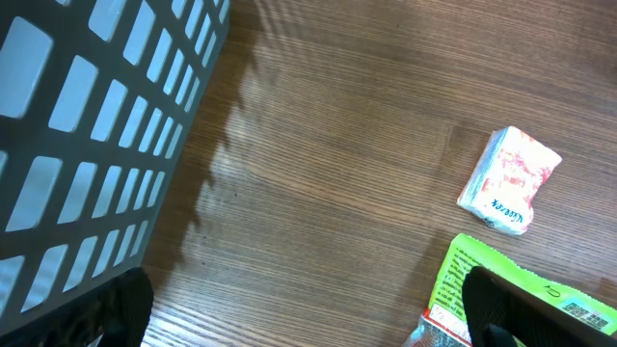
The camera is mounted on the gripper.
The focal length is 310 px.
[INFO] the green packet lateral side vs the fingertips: right
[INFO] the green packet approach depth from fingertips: 0.127m
